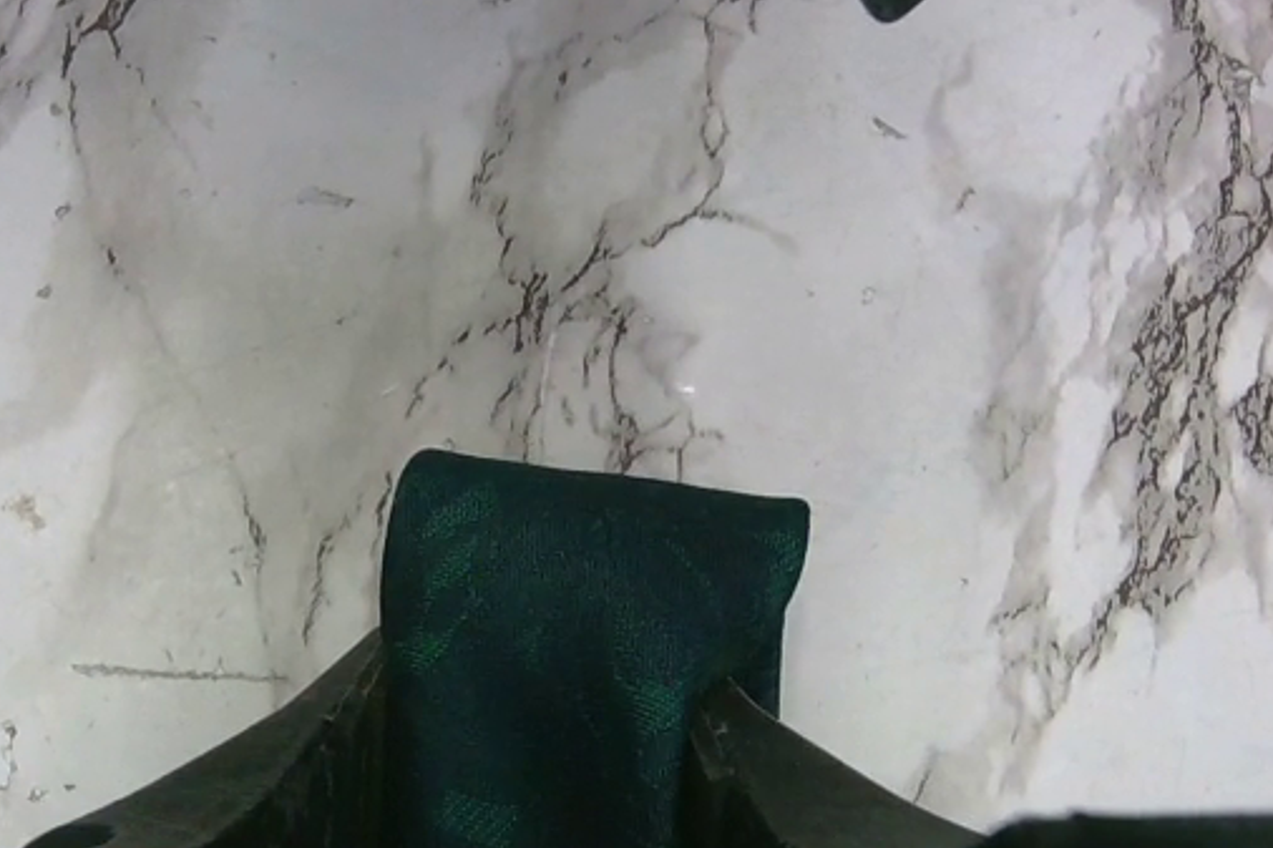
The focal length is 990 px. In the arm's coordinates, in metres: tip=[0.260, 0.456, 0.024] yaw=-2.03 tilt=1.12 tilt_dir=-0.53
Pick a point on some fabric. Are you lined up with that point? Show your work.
Fabric: at (559, 607)
Going straight down, the gripper lands at: (532, 654)
Error right in the image ≈ 0.001 m
Error up in the image ≈ 0.004 m
Image right, in the arm's axes = (cos(yaw), sin(yaw)) = (cos(-2.03), sin(-2.03)) = (-0.443, -0.896)
Image up, in the arm's axes = (-sin(yaw), cos(yaw)) = (0.896, -0.443)
Move = error right × image right + error up × image up = 0.001 × (-0.443, -0.896) + 0.004 × (0.896, -0.443) = (0.003, -0.003) m
Target = tip + move = (0.260, 0.456) + (0.003, -0.003) = (0.263, 0.453) m
Length of the move = √(0.003² + (-0.003)²) = 0.004 m
Lined up (within 0.02 m)? 0.004 < 0.02, so yes
